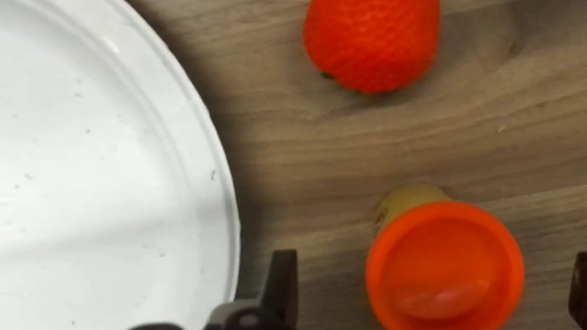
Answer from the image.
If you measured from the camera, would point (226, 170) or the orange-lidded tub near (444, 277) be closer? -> The orange-lidded tub near (444, 277).
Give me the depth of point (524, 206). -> 20.8 centimeters.
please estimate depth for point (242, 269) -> 22.2 centimeters.
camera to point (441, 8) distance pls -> 19.3 centimeters.
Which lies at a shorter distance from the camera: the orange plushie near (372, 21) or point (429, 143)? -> The orange plushie near (372, 21).
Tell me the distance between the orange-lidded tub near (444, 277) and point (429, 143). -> 6.5 centimeters.
